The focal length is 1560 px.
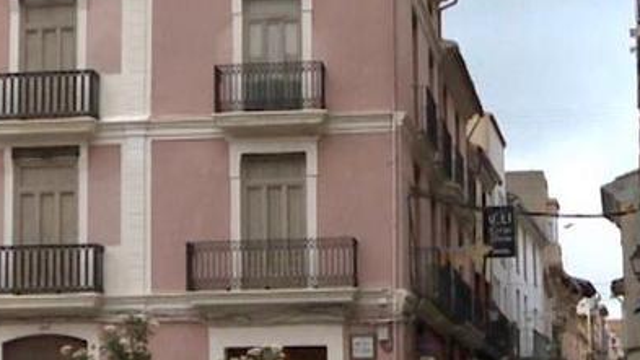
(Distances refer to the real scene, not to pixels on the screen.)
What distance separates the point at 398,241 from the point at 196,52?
18.3 ft

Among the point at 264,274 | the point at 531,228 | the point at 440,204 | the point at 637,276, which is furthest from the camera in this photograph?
the point at 531,228

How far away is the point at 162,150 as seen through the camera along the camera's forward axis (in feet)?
103

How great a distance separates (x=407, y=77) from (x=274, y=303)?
21.2 feet

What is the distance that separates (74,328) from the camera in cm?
3071

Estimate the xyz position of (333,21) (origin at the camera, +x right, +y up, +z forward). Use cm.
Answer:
(25, 317, 3181)

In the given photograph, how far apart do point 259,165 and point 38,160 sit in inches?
177

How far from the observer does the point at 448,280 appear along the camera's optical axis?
37.5m

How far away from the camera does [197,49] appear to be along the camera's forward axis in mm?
31798

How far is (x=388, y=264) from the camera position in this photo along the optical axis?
31031 mm

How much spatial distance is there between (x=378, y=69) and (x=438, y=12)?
918 centimetres

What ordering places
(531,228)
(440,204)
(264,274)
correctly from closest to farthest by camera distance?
(264,274) < (440,204) < (531,228)

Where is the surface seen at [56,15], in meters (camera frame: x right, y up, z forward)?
(-5.42, 3.40, 32.03)

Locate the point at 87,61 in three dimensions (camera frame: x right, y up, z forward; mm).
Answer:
(-4730, 2427, 31669)

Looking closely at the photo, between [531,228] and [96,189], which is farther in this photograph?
[531,228]

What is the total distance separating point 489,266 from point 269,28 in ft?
73.6

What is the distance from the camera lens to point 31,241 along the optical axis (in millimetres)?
31333

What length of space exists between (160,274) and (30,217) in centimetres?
295

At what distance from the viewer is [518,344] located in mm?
61534

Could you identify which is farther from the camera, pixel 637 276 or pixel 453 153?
pixel 637 276

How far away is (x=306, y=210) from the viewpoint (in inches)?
1231

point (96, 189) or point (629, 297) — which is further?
point (629, 297)

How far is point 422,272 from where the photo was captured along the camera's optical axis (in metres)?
34.0
